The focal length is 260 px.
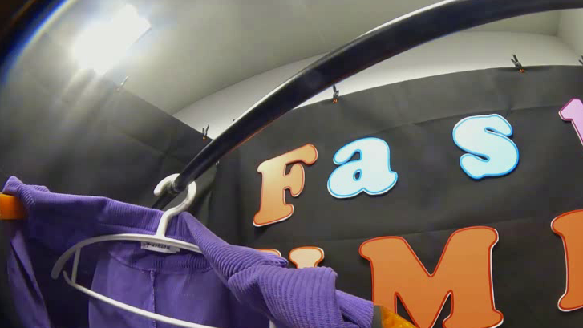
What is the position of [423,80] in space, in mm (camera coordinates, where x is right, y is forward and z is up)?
(514, 911, 412)

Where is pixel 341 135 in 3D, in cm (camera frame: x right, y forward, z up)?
(18.9, 98.4, 12.6)

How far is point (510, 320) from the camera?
1.060 feet

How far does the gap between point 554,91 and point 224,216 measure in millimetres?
1488

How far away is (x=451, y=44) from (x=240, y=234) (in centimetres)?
192.5

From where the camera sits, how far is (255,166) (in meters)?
1.189

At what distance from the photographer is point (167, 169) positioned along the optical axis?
1.164m

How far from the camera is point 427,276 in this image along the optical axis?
519mm

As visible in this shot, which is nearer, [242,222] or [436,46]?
[242,222]

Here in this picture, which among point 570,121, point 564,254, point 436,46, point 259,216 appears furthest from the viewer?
point 436,46

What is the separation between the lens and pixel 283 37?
2.025m

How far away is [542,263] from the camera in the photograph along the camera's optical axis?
1.128 feet

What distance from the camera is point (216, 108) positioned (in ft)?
8.143

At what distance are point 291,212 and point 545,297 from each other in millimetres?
863

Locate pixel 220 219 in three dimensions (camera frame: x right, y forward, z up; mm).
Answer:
(-341, 1142, -275)

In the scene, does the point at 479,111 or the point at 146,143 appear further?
the point at 146,143

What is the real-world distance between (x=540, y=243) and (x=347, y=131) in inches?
31.22

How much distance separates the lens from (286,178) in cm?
102.3

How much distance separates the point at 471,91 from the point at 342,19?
1.476 metres

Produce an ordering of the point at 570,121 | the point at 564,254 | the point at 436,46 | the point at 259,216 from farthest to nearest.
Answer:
the point at 436,46 → the point at 259,216 → the point at 570,121 → the point at 564,254

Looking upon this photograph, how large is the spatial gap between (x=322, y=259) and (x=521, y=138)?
762 millimetres

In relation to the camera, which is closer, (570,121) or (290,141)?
(570,121)

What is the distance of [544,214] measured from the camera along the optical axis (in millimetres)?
398
